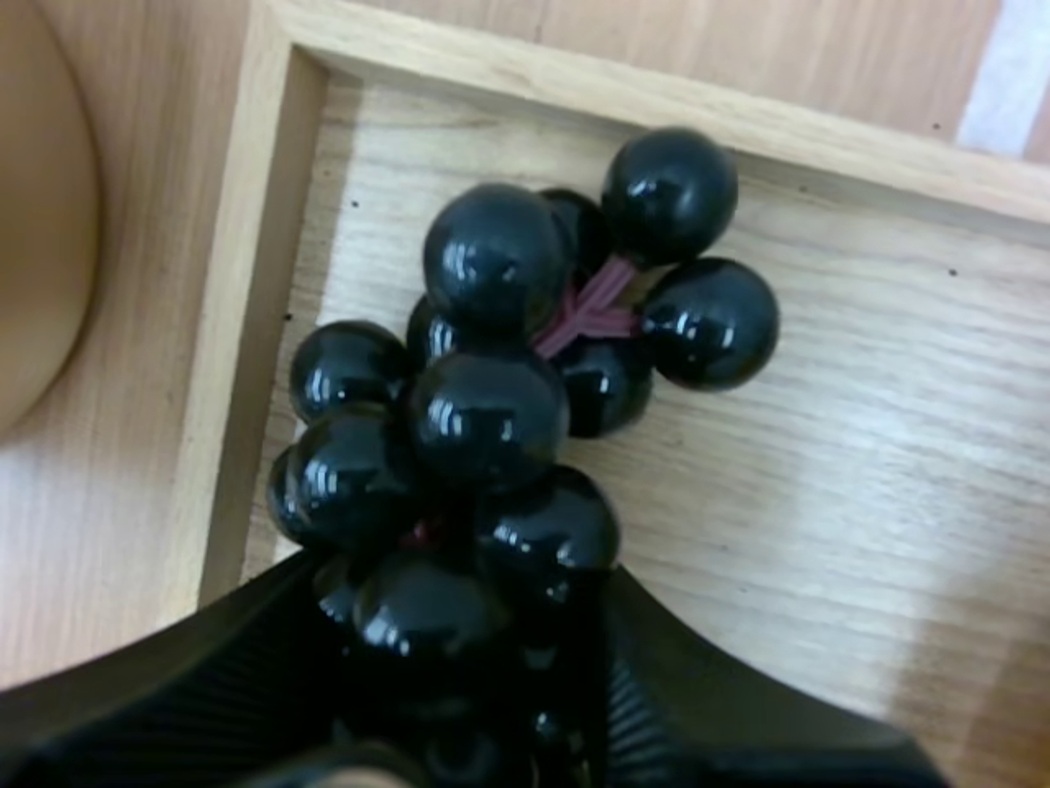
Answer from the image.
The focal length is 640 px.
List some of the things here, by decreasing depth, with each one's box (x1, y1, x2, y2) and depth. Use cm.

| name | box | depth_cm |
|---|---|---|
| wooden tray | [166, 0, 1050, 788] | 12.0 |
| beige round bowl | [0, 0, 98, 430] | 11.8 |

